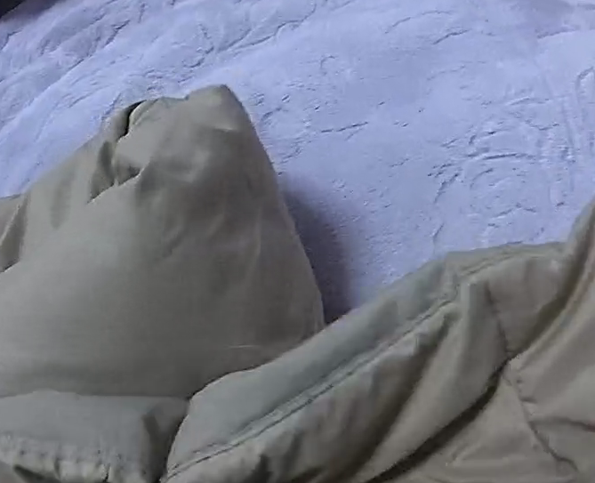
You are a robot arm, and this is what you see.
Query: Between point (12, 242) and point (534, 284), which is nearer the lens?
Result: It looks like point (534, 284) is nearer.
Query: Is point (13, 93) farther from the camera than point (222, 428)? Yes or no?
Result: yes
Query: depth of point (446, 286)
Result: Somewhere near 11.2 cm.
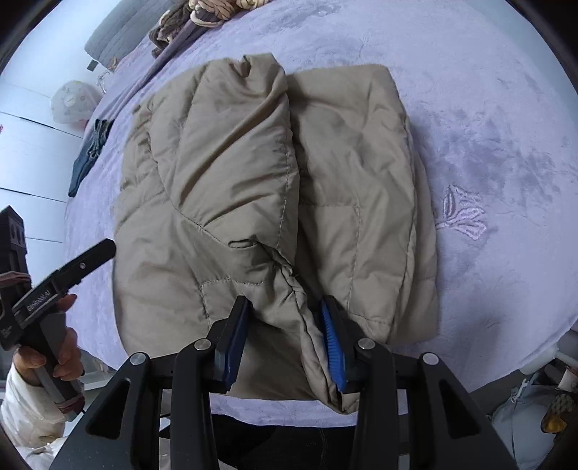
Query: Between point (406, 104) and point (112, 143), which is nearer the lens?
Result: It looks like point (406, 104) is nearer.
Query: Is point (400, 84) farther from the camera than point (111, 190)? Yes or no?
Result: no
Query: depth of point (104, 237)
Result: Somewhere near 47.7 cm.
